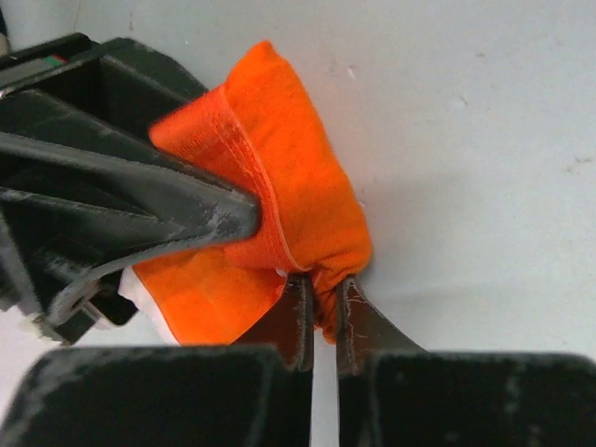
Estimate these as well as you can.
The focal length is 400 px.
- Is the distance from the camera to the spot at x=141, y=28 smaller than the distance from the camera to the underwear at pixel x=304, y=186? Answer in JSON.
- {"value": false}
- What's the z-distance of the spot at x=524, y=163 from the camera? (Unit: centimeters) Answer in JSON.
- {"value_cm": 9.3}
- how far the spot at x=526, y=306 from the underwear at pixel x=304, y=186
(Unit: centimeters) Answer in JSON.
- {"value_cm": 7.4}
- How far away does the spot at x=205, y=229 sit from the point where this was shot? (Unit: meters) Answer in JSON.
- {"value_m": 0.127}
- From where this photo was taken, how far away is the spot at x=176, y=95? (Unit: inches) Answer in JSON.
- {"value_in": 5.6}
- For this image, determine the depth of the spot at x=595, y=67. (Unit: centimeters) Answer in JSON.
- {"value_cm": 7.6}
